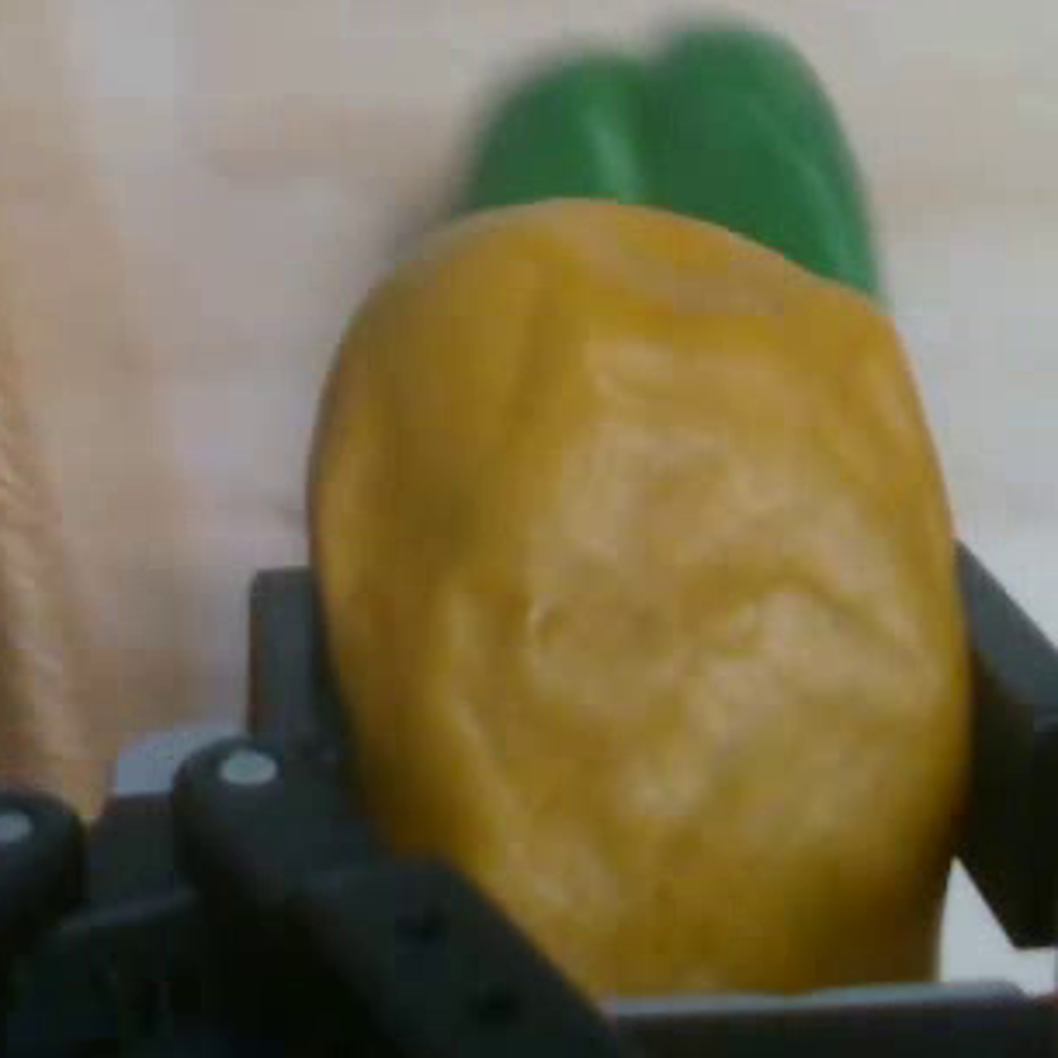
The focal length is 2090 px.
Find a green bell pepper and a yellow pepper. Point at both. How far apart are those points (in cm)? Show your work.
Green bell pepper: at (709, 126), depth ≈ 31.2 cm
Yellow pepper: at (633, 532), depth ≈ 15.2 cm
Gap across the image ≈ 6.1 cm
Depth gap = 31.2 - 15.2 = 16.0 cm
Straight-line distance = √(gap across the image² + depth gap²) = √(6.1² + 16.0²) = 17.1 cm
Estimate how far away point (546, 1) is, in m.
0.365
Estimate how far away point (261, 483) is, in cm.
35.1
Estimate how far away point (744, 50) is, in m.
0.319
